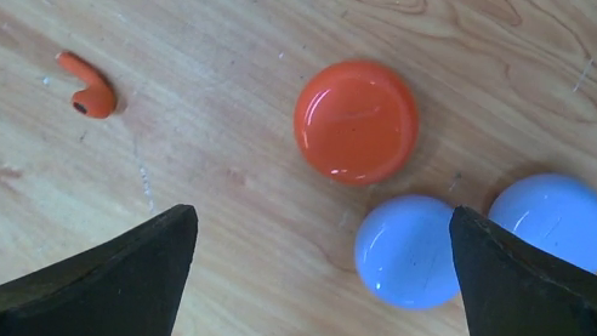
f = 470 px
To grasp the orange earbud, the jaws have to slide left.
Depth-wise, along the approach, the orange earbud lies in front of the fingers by 2.6 inches.
